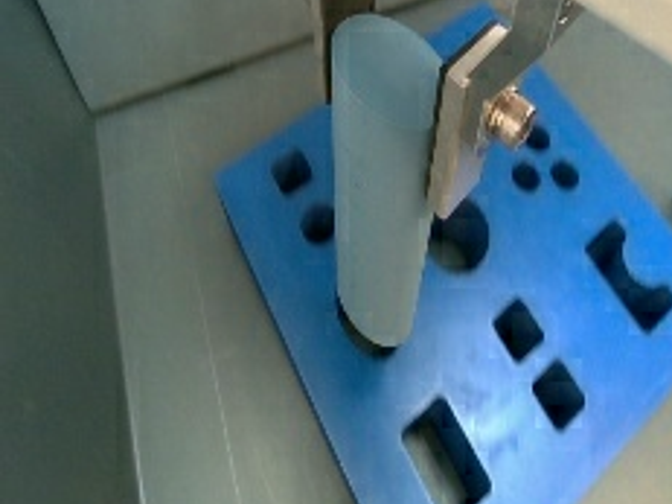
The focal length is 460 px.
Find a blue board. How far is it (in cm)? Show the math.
Position in the image: (571, 310)
Edges: (310, 395), (668, 226)
Apparent size = sqrt((668 - 310)**2 + (395 - 226)**2) = 396 px
Physical size ~ 23.5 cm
Depth = focal length * physical size / apparent size = 460 * 23.5 / 396 = 27.3 cm
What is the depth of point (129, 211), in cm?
33.3
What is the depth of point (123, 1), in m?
0.344
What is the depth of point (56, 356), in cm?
24.4
